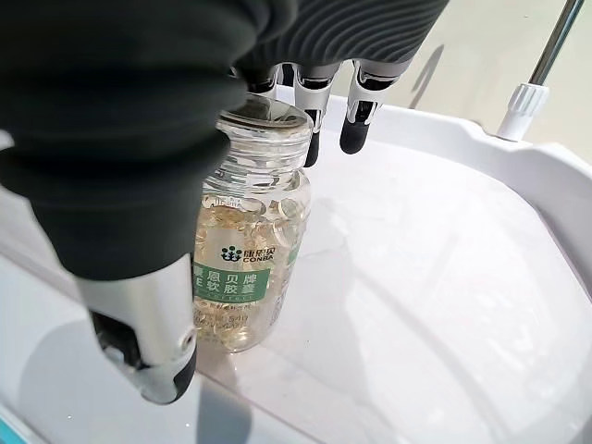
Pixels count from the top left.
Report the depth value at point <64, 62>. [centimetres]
Approx. 4.3 centimetres
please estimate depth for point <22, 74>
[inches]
Approx. 1.7 inches
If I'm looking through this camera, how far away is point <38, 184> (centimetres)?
Approx. 4.8 centimetres
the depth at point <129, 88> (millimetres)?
Approx. 47 millimetres
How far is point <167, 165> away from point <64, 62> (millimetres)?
Approx. 21 millimetres
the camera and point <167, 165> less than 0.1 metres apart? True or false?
True
